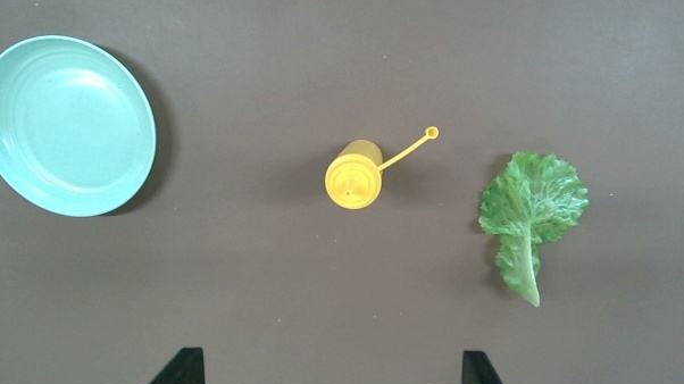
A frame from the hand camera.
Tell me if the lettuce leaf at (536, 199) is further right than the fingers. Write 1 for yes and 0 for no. 1
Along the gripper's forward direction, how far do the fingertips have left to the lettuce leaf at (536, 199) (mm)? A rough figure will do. About 328 mm, forward only.
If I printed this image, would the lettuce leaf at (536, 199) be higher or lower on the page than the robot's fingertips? The lettuce leaf at (536, 199) is higher in the image.
